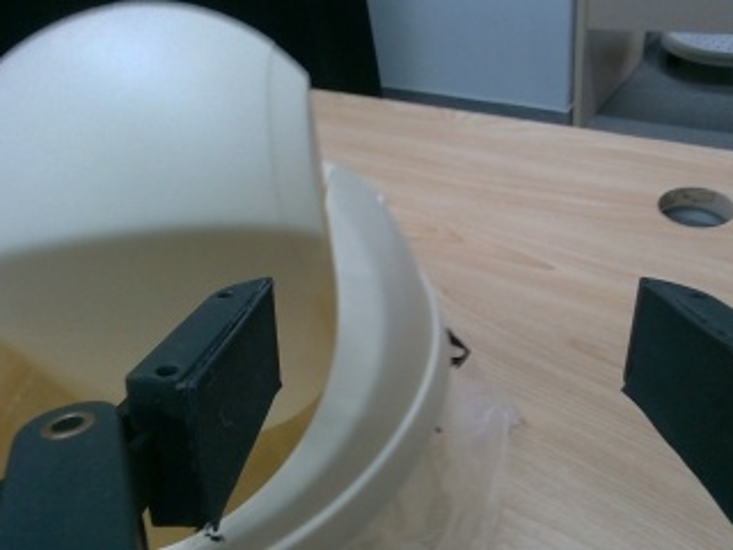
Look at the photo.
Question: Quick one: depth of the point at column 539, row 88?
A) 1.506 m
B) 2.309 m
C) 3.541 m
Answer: A

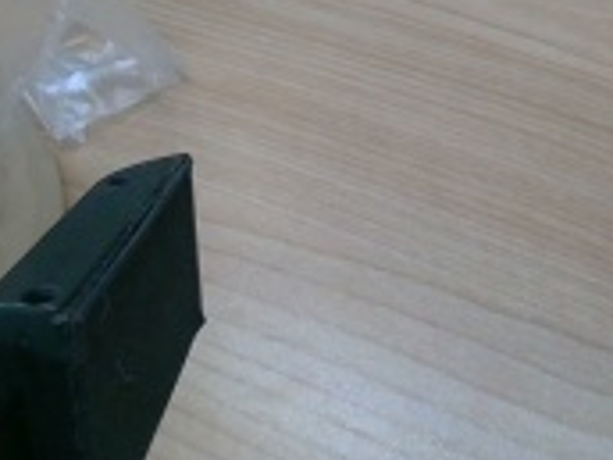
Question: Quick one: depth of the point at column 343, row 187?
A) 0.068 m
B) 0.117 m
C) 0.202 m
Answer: C

